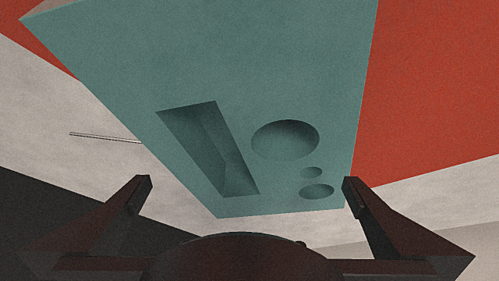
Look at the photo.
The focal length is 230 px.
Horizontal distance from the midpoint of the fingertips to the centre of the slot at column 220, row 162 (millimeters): 29 mm
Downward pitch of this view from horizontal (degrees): 39°
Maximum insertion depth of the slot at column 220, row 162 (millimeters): 36 mm
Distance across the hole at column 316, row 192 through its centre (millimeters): 29 mm
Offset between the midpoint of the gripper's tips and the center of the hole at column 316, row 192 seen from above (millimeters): 87 mm
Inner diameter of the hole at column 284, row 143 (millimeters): 42 mm
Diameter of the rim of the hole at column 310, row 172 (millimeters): 17 mm
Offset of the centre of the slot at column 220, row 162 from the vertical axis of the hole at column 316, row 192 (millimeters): 88 mm
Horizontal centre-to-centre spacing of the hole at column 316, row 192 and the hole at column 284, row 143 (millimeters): 75 mm
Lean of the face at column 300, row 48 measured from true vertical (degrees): 90°
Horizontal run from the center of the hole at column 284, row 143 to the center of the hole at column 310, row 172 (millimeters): 42 mm
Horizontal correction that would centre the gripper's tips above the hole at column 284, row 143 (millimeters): 23 mm
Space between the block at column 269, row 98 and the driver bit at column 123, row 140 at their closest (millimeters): 56 mm
